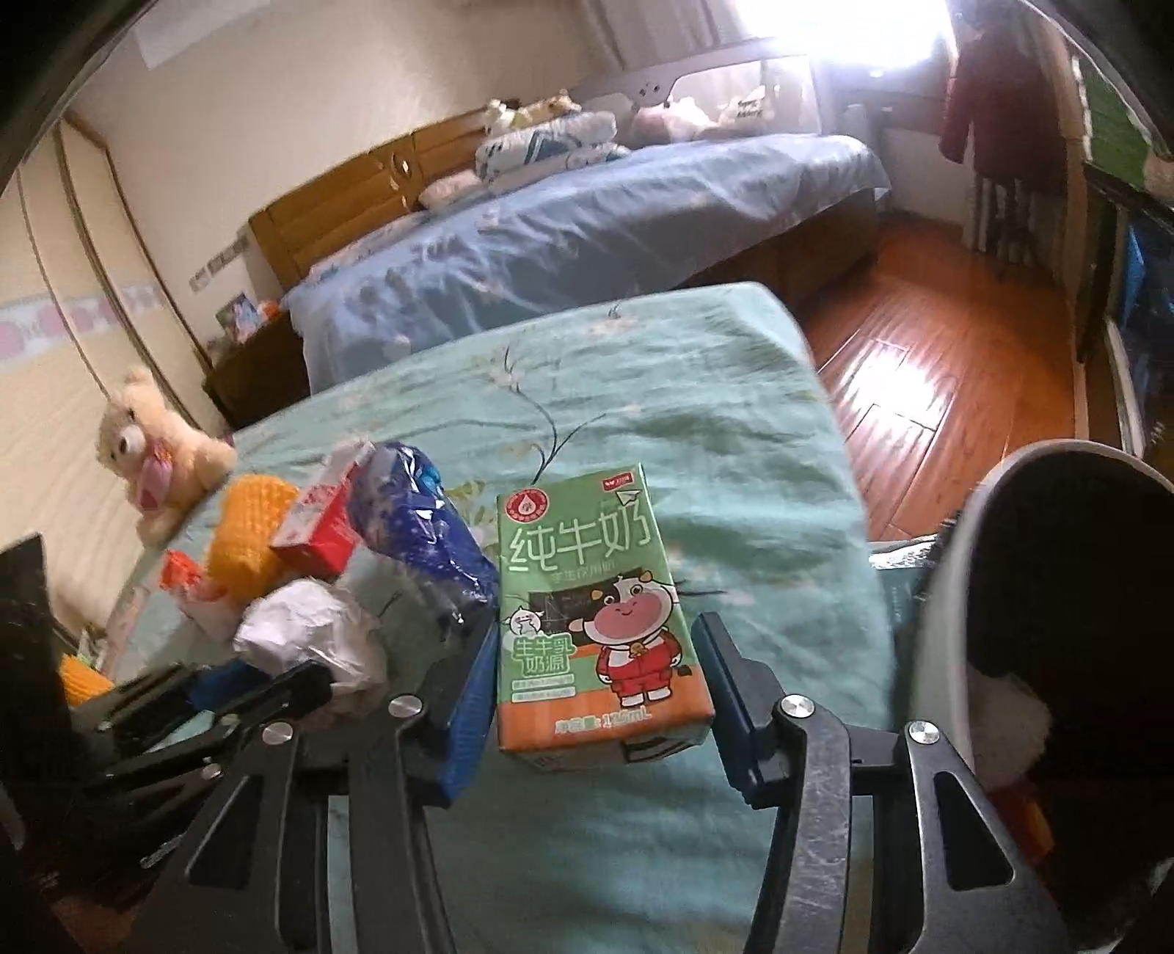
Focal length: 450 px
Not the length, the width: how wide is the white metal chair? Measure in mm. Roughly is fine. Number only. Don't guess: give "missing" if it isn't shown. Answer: missing
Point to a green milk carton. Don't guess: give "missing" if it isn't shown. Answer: column 587, row 572
